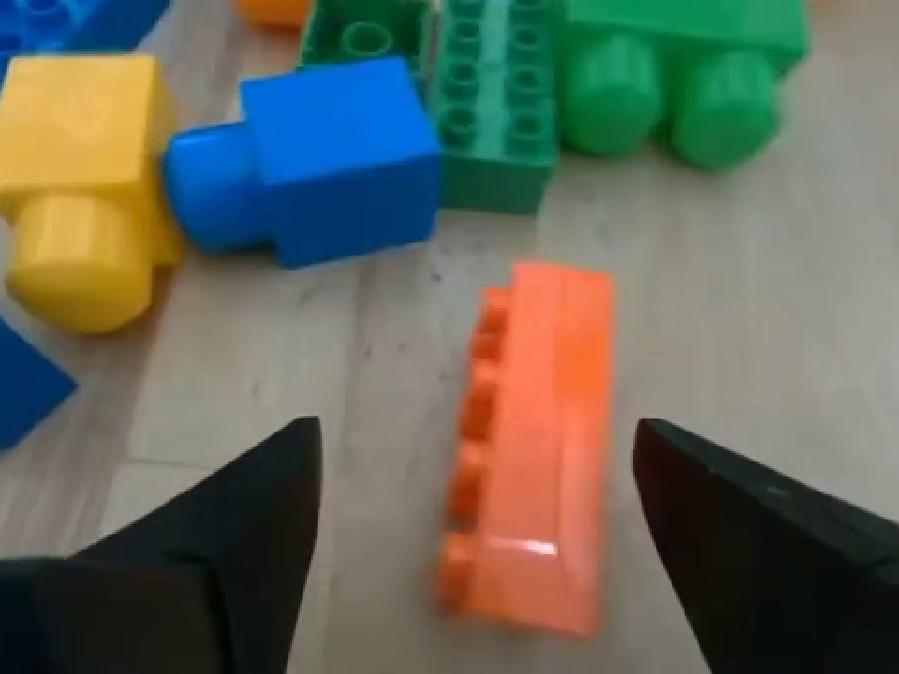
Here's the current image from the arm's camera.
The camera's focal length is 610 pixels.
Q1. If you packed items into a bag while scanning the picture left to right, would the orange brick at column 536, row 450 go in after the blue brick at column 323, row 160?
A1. yes

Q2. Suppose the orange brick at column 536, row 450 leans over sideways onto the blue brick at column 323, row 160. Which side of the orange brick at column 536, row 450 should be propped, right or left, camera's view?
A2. left

